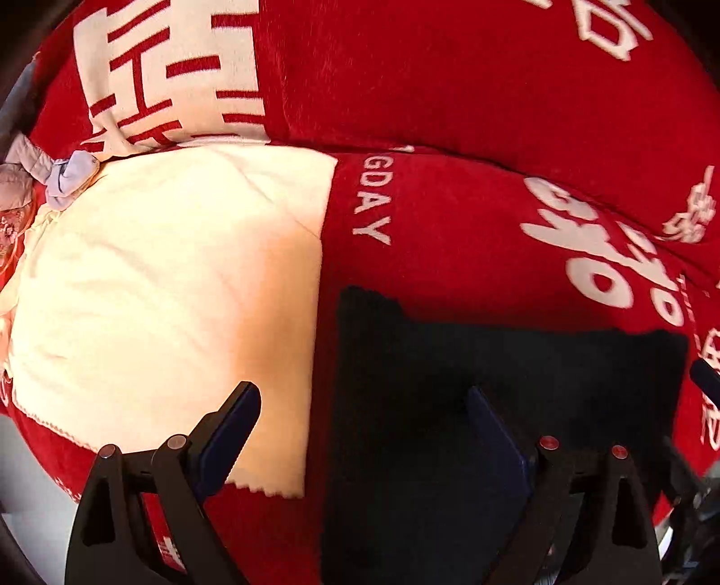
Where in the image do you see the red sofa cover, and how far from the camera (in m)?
[450, 90], 0.198 m

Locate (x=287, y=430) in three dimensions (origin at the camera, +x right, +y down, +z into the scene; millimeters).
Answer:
(-49, 81, 166)

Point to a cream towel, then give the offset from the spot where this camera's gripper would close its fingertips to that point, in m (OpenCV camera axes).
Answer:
(158,306), offset (-0.173, -0.035, 0.059)

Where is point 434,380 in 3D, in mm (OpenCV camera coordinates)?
(33, 33, 122)

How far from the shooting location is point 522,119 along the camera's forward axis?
0.665 ft

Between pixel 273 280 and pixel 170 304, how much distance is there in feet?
0.310

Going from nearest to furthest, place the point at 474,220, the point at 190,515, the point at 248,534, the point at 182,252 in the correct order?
the point at 190,515 → the point at 248,534 → the point at 182,252 → the point at 474,220

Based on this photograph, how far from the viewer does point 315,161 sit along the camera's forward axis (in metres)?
0.262

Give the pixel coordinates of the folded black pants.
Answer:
[592,382]

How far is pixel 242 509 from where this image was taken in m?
0.145

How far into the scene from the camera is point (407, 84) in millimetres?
203

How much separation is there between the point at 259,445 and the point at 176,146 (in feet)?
1.282

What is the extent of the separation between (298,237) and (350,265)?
0.052 metres

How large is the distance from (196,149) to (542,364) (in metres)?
0.406

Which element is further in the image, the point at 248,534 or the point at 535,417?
the point at 248,534

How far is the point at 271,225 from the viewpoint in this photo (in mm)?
229

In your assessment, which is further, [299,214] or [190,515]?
[299,214]

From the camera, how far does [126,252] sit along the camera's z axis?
20.3 centimetres

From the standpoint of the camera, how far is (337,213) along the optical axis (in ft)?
0.807

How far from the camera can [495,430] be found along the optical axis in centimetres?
8.2
